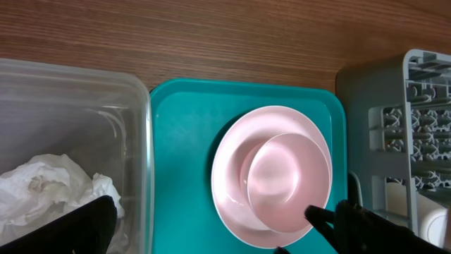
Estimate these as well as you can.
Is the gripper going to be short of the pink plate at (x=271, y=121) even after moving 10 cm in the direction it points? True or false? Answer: True.
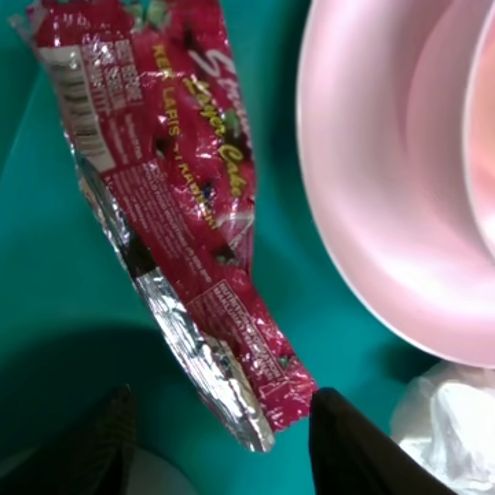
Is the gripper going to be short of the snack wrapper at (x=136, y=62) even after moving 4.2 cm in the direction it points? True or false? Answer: True.
